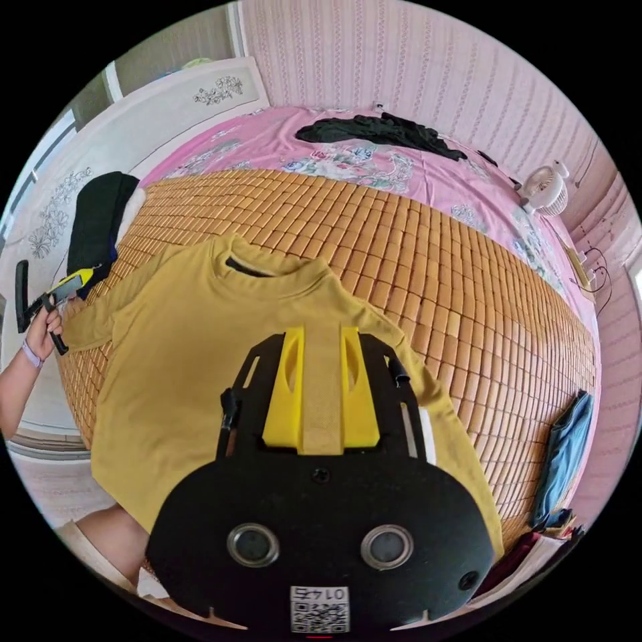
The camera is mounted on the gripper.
i need the depth for pixel column 328, row 217
Use millimetres. It's 307 mm away.
pixel column 443, row 420 or pixel column 168, row 238 nearer to camera Pixel column 443, row 420, I think.
If I'm looking through this camera, how far away is pixel column 353, row 300, in millimetres? Looks like 238 mm.
